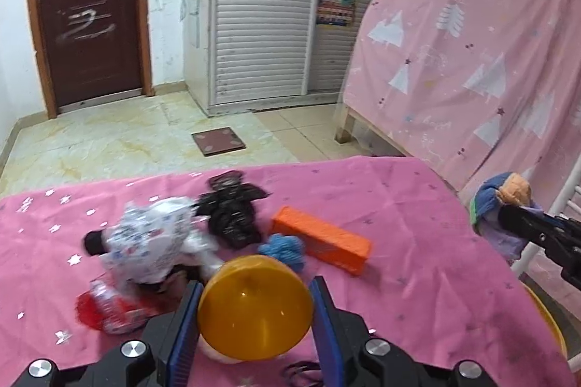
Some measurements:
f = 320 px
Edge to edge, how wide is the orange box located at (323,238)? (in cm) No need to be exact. 3
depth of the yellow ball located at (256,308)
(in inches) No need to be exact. 4
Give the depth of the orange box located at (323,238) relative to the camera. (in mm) 270
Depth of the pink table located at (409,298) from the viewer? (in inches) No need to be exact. 10
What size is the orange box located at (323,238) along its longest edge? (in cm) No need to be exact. 9
